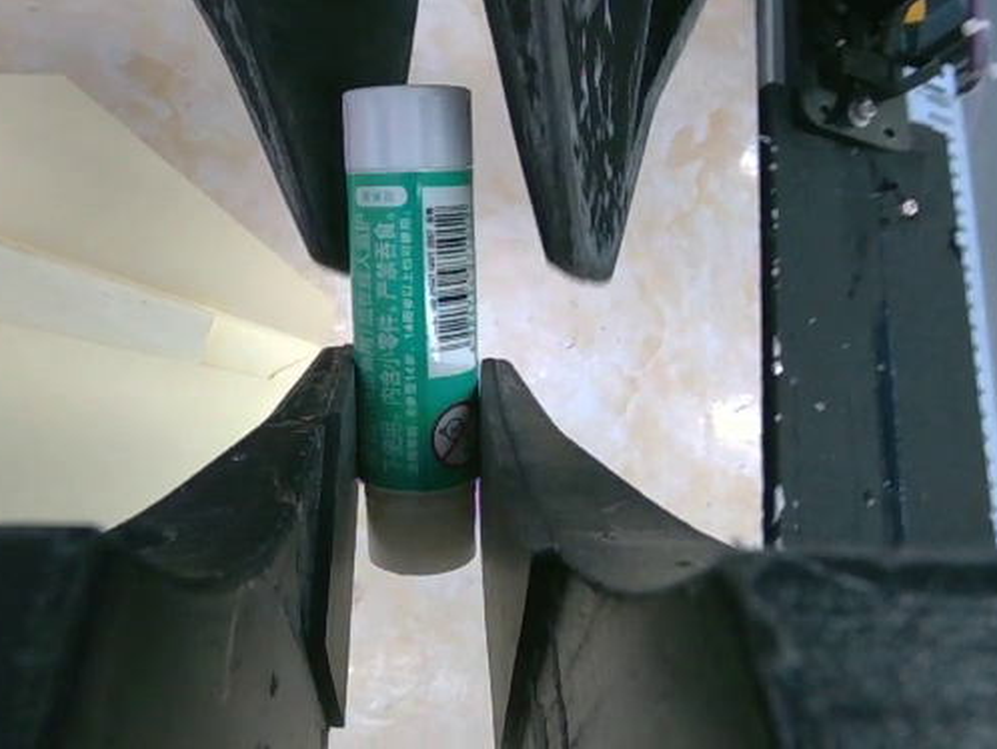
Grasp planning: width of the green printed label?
around 1.8 centimetres
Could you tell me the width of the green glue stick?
around 1.8 centimetres
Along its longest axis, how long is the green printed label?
around 4.7 centimetres
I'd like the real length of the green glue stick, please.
around 7.2 centimetres
